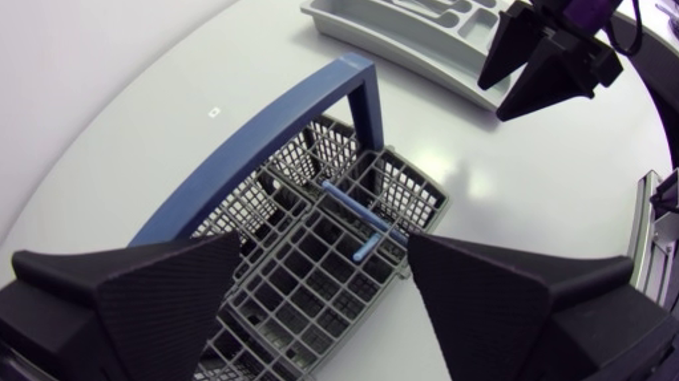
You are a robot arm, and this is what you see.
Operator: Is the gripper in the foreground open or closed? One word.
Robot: Open
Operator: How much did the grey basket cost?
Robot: The photo can't tell me what the basket cost.
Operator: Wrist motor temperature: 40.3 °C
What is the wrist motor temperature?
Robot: The wrist motor temperature is 40.3 °C.
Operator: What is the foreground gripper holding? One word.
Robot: Nothing
Operator: When you look at this picture and think about how far things are from the camera, which would you say is nearer, the grey cutlery basket seen at (258, 141) or the spot at (380, 13)?
Robot: the grey cutlery basket seen at (258, 141)
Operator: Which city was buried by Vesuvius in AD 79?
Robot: Pompeii was buried by the eruption of Vesuvius in AD 79.
